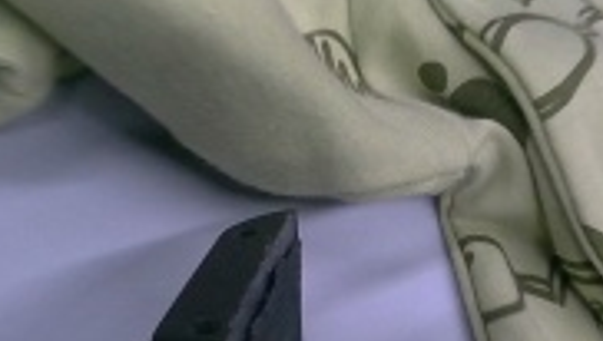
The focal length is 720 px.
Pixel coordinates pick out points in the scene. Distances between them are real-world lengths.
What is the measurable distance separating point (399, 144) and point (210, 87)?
0.114 ft

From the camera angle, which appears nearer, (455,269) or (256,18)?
(256,18)

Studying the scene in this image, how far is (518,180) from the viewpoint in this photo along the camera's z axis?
139 millimetres

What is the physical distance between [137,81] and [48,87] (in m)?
0.016

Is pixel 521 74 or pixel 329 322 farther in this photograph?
pixel 521 74

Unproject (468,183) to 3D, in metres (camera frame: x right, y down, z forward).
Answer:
(0.033, 0.003, 0.138)

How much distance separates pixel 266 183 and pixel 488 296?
0.045 m

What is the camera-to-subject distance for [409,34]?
0.153 meters

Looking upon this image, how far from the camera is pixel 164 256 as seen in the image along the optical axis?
11.8 cm

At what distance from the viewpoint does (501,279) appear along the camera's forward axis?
12.9 centimetres

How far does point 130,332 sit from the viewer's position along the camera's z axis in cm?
11.0

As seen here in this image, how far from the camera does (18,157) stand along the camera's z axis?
121 mm

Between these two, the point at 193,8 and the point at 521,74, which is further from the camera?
the point at 521,74

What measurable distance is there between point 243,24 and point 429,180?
0.046 m

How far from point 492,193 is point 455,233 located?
0.040ft

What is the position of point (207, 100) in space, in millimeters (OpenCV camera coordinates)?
(-15, -11, 122)

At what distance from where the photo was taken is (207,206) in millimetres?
125

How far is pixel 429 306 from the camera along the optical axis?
0.126 meters

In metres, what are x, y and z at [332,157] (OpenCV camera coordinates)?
(0.006, -0.002, 0.121)

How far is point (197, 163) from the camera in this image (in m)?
0.130

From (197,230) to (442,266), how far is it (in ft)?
0.147
